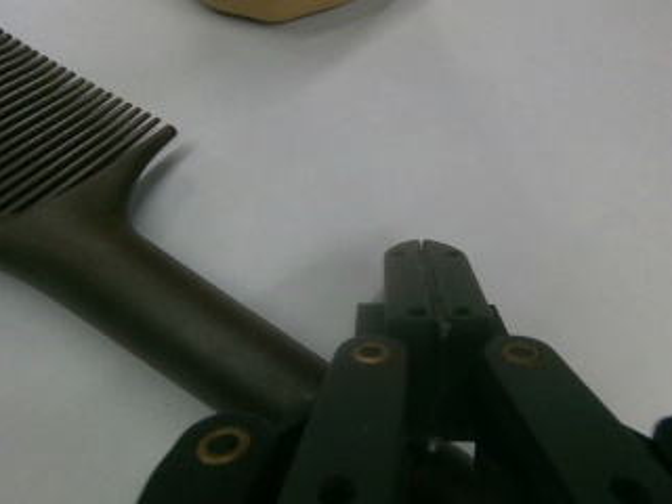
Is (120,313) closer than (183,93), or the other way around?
(120,313)

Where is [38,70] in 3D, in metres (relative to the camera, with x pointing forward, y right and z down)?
(0.118, -0.073, -0.045)

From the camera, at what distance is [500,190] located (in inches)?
5.28

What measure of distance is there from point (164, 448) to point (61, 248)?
0.143 ft

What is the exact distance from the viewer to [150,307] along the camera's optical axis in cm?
9.0

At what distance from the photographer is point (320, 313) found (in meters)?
0.109

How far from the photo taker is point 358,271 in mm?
115

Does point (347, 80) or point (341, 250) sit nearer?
point (341, 250)

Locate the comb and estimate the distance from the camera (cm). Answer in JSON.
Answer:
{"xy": [89, 242], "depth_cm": 9.3}

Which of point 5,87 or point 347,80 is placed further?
point 347,80

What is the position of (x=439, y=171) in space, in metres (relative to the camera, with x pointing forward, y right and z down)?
(0.132, 0.031, -0.024)

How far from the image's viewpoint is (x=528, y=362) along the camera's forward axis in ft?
0.213

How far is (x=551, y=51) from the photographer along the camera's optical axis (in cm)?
16.6

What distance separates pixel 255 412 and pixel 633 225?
0.429 feet

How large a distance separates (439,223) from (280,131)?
0.051 metres

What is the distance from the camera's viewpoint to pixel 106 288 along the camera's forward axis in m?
0.090

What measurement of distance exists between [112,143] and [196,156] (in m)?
0.019

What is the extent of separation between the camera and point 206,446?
56mm
